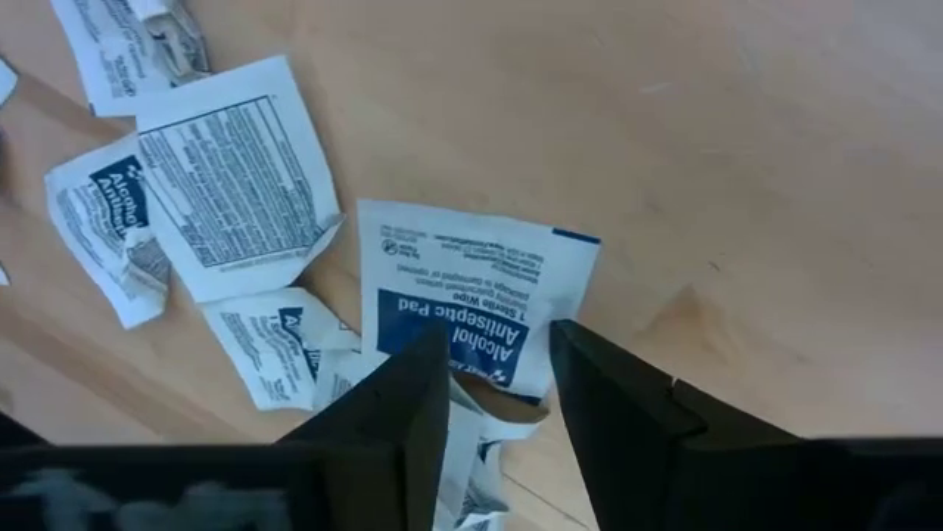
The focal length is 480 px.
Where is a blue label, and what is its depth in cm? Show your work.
Location: (486, 337)
Endpoints: (380, 316), (518, 355)
Span in the image = √((518 − 380)² + (355 − 316)²) = 143 px
Physical span ≈ 3.2 cm
Distance from the camera = focal length × physical span ÷ span in the image = 480 × 3.2 ÷ 143 = 10.7 cm
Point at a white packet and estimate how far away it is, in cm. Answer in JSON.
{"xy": [96, 201], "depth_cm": 11.5}
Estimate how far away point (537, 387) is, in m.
0.106
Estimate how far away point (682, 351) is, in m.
0.089
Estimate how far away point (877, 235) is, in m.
0.072
